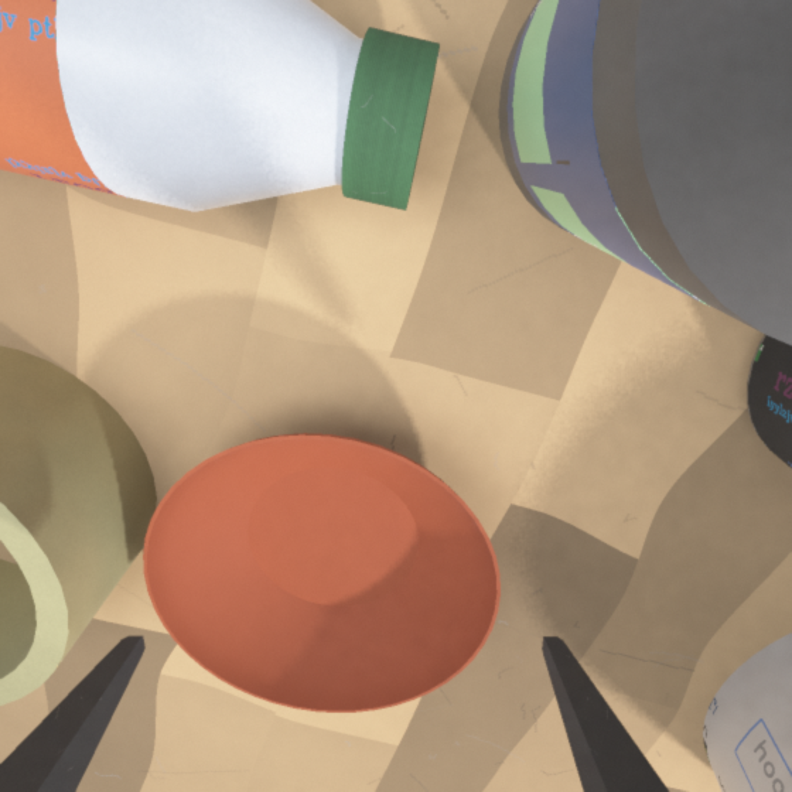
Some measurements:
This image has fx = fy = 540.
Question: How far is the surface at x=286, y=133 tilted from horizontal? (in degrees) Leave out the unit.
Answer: 29

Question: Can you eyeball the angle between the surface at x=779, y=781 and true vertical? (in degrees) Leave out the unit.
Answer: 3

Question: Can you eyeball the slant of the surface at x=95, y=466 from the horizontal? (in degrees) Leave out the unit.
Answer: 90

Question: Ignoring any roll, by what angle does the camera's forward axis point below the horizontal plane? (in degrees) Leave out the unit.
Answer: 66

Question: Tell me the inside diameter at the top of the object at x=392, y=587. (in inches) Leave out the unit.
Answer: 4

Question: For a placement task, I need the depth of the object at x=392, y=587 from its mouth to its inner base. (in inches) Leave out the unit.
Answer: 1

